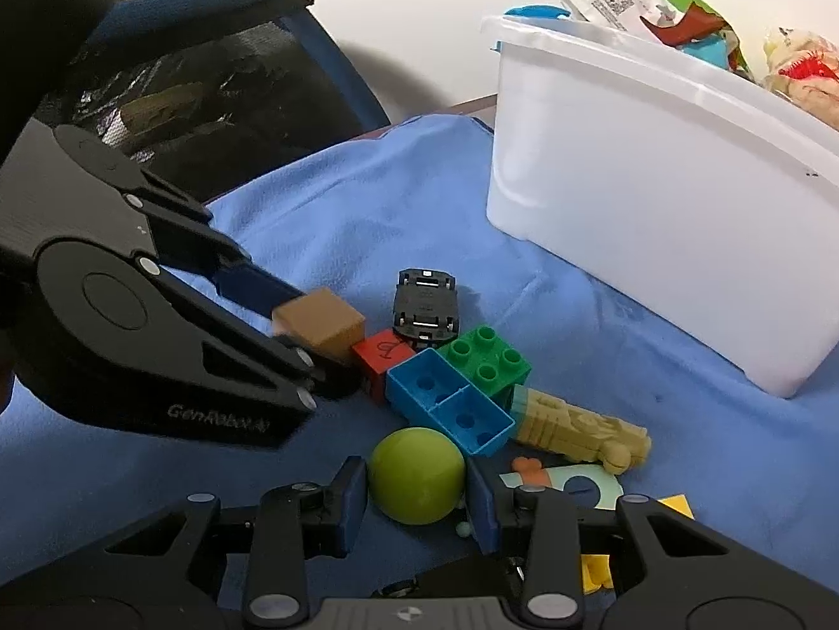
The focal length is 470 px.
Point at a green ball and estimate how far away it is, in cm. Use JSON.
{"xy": [416, 467], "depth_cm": 13.0}
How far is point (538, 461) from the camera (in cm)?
17.6
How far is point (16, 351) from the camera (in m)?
0.067
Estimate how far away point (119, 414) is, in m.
0.082
